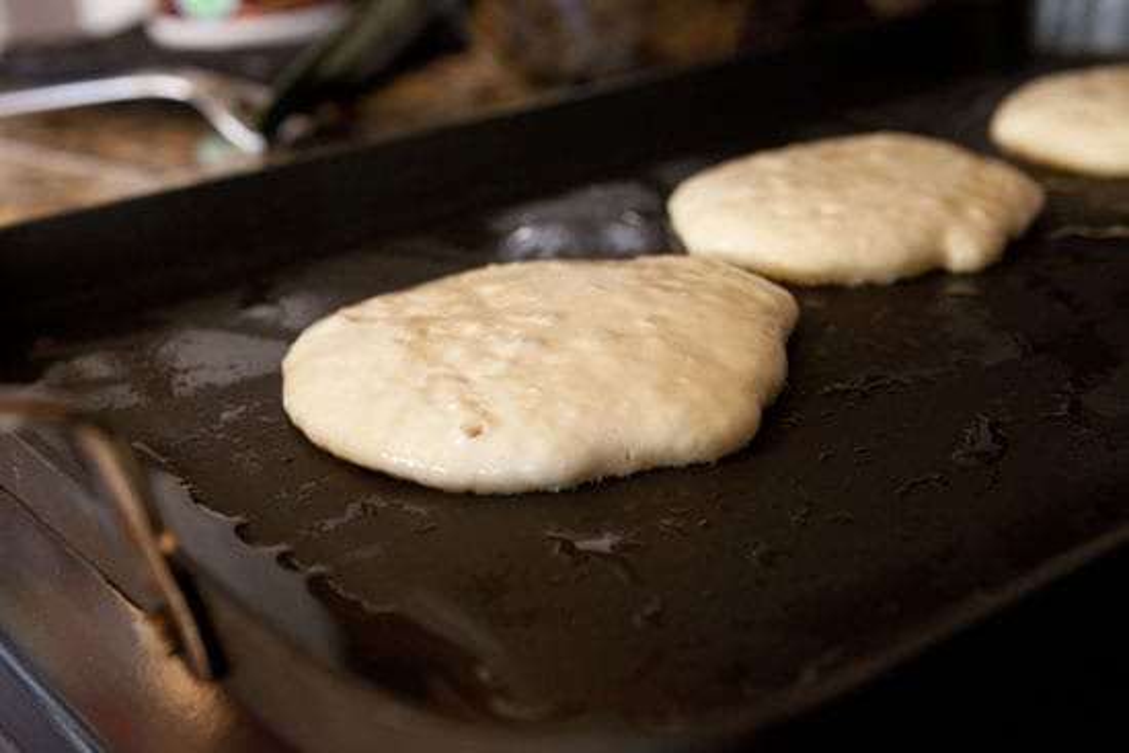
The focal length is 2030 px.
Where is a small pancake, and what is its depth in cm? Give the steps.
Position in the image: (854, 208)
Edge pixels: (670, 212), (1039, 204)
Size in pixels = √((1039 − 670)² + (212 − 204)²) = 369 px
Actual size ≈ 11.0 cm
Distance = focal length × actual size ÷ size in pixels = 2030 × 11.0 ÷ 369 = 60.5 cm
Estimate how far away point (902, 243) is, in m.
0.585
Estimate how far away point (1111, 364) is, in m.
0.533
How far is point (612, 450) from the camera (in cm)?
49.4
